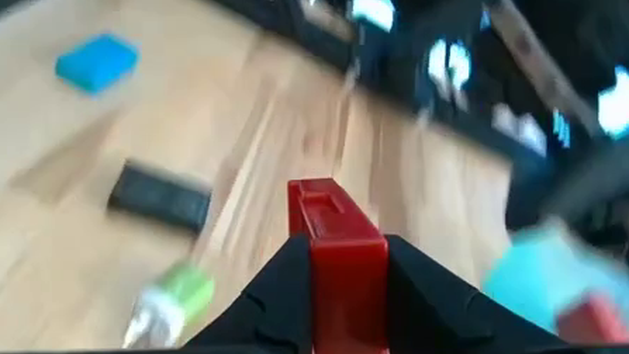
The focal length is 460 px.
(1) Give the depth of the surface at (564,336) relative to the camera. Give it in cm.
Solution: Somewhere near 40 centimeters.
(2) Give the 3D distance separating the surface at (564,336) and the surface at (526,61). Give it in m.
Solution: Roughly 0.31 meters in a straight line.
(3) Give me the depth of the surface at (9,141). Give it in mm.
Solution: Its depth is about 292 millimeters.
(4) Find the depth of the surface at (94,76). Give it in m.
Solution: It's 0.35 meters away.
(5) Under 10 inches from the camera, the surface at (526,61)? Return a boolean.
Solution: True
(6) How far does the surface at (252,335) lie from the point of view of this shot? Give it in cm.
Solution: Its depth is about 6 centimeters.
